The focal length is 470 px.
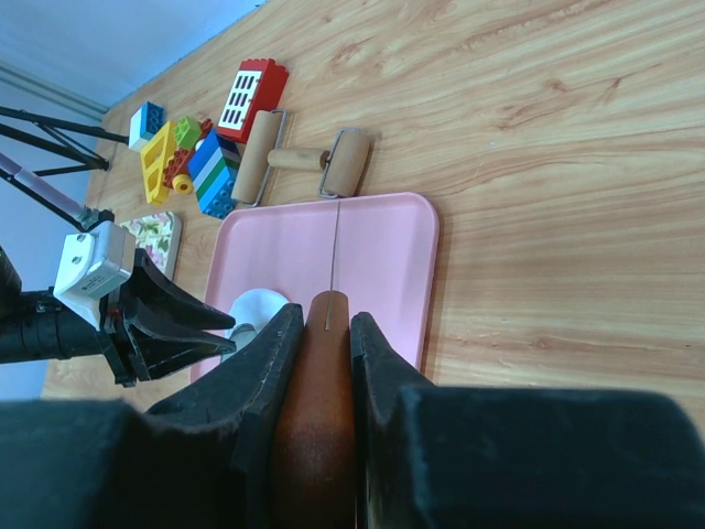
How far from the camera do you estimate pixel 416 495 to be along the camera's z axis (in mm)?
31

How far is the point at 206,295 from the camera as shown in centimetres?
55.6

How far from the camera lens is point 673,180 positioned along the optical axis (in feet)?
0.899

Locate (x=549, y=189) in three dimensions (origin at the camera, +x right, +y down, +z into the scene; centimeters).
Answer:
(13.4, -5.1, 32.2)

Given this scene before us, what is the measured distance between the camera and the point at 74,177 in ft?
3.316

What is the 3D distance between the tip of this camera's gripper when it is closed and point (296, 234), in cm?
34.3

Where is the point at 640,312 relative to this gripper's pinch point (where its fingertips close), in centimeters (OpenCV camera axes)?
(17.2, 1.0, 12.1)

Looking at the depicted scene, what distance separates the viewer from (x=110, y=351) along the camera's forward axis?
362 millimetres

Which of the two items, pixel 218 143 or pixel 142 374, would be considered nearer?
pixel 142 374

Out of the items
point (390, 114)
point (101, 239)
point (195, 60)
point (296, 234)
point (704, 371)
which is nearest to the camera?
point (704, 371)

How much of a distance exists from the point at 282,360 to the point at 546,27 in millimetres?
358

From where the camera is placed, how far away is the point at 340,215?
44.7cm

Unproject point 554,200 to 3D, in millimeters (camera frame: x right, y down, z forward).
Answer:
(136, -43, 318)

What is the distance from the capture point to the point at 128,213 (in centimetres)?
79.9

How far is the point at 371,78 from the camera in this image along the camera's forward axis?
466 millimetres

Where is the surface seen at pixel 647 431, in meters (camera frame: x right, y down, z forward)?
(0.021, 0.012, 0.034)

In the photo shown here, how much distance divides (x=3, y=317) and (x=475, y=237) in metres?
0.351

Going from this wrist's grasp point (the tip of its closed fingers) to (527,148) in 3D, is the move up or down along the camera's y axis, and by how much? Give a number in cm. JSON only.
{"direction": "up", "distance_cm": 10.1}

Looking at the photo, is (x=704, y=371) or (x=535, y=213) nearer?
(x=704, y=371)

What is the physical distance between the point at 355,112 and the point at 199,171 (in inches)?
9.25

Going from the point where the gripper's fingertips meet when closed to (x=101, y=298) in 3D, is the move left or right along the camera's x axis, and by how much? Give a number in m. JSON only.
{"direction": "left", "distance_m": 0.171}

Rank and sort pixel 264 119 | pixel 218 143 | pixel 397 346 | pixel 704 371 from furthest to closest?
pixel 218 143 → pixel 264 119 → pixel 397 346 → pixel 704 371

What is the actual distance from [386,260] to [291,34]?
353 mm

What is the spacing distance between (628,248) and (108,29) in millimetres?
845

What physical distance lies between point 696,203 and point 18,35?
1.031 meters

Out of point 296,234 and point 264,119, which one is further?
point 264,119

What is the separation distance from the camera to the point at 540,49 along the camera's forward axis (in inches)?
13.79
